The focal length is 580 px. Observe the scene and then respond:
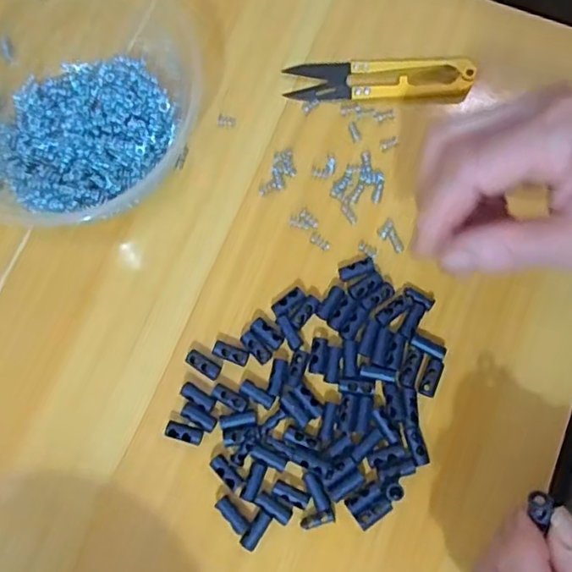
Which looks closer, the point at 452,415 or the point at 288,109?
the point at 452,415

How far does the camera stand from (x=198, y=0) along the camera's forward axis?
35.9 centimetres

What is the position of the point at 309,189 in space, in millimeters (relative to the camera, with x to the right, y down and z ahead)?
(13, -53, 322)

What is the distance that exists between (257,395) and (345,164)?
13.6 centimetres

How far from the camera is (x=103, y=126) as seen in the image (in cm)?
31.8

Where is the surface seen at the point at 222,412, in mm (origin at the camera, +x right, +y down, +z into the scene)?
(-32, 63, 291)

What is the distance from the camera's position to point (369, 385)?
0.949ft

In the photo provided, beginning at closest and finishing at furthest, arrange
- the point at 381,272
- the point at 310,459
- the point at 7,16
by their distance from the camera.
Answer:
1. the point at 310,459
2. the point at 381,272
3. the point at 7,16

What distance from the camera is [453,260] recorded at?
0.826ft

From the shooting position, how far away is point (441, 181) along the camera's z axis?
0.773 ft

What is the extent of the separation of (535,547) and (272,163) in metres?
0.221

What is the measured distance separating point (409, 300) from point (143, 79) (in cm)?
19.0

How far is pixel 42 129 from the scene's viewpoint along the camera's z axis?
1.043 feet

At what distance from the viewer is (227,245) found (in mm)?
321

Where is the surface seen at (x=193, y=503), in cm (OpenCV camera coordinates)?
(-4.5, 10.6, 28.4)

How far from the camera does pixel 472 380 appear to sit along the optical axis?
295 mm

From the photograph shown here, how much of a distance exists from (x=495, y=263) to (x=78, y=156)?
0.715 feet

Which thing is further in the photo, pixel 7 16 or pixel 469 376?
pixel 7 16

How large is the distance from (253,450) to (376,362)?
0.244 ft

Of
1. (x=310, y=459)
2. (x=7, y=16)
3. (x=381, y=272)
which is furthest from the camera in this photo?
(x=7, y=16)

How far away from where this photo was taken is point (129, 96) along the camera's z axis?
322 millimetres

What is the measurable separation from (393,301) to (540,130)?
11.4cm

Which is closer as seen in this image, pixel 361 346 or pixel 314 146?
pixel 361 346
